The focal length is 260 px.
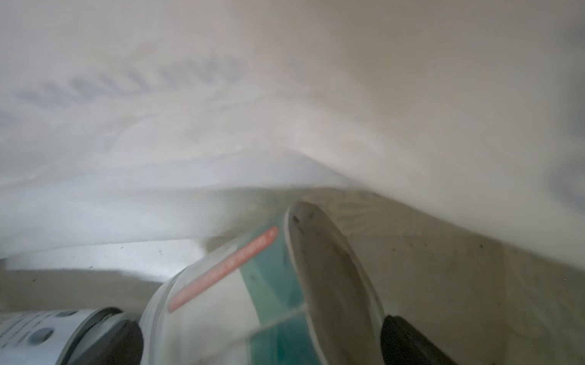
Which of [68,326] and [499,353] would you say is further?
[499,353]

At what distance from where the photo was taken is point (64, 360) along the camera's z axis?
11.3 cm

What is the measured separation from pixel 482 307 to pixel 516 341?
2.0 cm

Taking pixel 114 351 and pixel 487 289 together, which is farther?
pixel 487 289

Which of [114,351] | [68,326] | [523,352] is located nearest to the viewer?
[114,351]

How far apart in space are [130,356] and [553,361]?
0.208 metres

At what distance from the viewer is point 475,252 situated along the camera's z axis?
173mm

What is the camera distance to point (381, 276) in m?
0.174

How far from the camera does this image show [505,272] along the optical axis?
6.62 inches

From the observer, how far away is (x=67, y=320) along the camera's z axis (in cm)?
12.3

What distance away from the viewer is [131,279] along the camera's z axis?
0.175 m

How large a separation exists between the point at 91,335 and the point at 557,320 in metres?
0.251

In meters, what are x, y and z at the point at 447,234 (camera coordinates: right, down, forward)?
(0.097, 0.031, 0.178)

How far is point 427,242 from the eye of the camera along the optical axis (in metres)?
0.177

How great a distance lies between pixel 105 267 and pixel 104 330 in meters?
0.073

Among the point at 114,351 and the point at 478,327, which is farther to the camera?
the point at 478,327

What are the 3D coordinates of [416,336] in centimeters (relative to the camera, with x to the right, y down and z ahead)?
(3.8, 4.5, 8.5)

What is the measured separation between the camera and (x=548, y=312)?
16.1 centimetres

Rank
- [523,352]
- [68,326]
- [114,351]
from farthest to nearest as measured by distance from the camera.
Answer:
[523,352] > [68,326] > [114,351]

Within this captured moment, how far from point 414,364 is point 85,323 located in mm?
152

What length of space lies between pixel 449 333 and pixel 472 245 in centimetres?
5.1

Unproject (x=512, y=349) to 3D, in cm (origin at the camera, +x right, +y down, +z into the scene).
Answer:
(11.9, 8.6, 15.7)

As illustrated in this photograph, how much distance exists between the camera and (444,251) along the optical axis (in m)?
0.175
